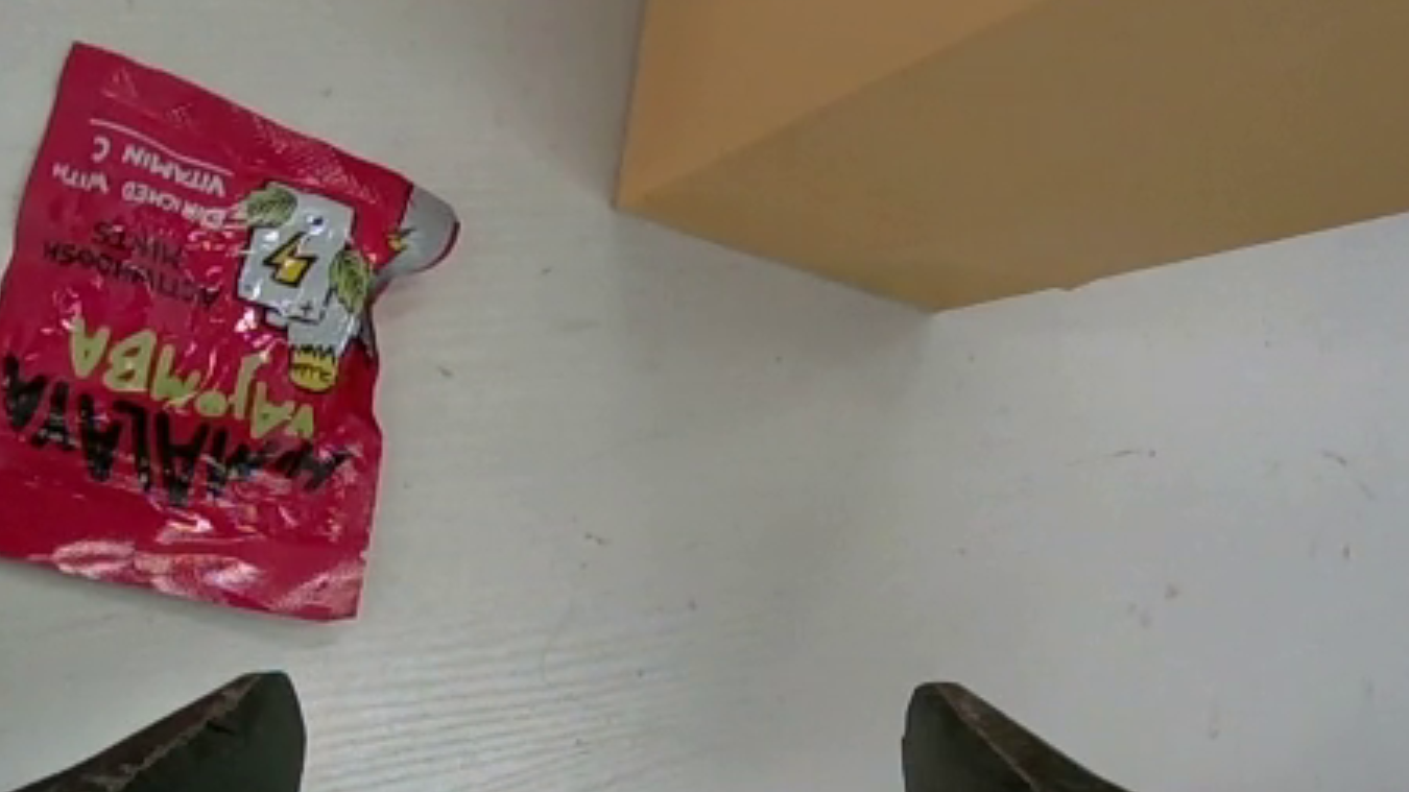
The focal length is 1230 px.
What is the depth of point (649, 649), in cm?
32.3
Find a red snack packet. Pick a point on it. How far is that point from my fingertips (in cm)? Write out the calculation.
Where the fingertips would meet: pixel (595, 707), depth ≈ 14.9 cm
Red snack packet: pixel (158, 424), depth ≈ 25.6 cm
Forward = object depth - fingertip depth = 25.6 - 14.9 = 10.7 cm
Right of the fingertips ≈ -9.5 cm
Down from the fingertips ≈ -4.7 cm
Distance = sqrt(forward^2 + right^2 + down^2) = sqrt(10.7^2 + (-9.5)^2 + (-4.7)^2) = 15.1 cm
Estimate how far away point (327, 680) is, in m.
0.28
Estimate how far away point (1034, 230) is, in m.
0.28
